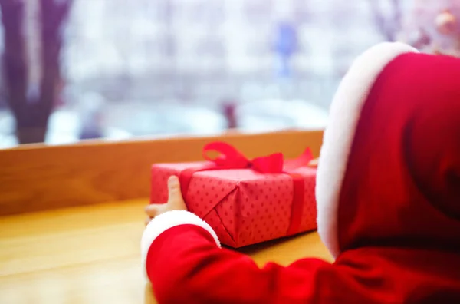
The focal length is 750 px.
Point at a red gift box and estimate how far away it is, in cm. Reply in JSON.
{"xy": [244, 194], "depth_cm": 100.8}
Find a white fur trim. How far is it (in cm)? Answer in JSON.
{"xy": [346, 133], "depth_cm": 83.8}
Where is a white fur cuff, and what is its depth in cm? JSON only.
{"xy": [169, 224], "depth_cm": 91.9}
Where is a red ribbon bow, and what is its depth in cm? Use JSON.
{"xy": [256, 165], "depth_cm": 109.4}
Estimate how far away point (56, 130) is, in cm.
134.7
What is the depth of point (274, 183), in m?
1.052
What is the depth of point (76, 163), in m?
1.323
